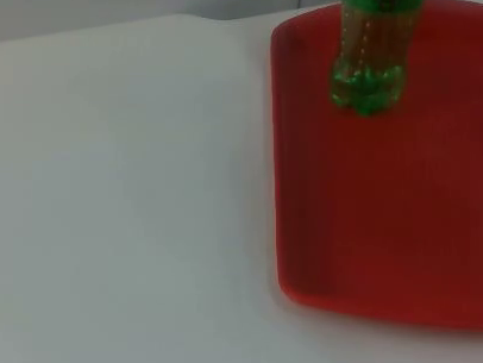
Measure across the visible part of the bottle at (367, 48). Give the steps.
True size ~ 5.2 cm
Edges: (340, 44), (406, 54)
Apparent size = sqrt((406 - 340)**2 + (54 - 44)**2) = 67 px
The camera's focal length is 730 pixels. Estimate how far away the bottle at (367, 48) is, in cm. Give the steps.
Distance from the camera = focal length * true size / apparent size = 730 * 5.2 / 67 = 56.7 cm
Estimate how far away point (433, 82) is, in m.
0.647
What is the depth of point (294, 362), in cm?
46.9
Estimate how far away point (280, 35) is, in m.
0.681
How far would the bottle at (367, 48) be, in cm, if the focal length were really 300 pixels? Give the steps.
Distance from the camera = focal length * true size / apparent size = 300 * 5.2 / 67 = 23.3 cm
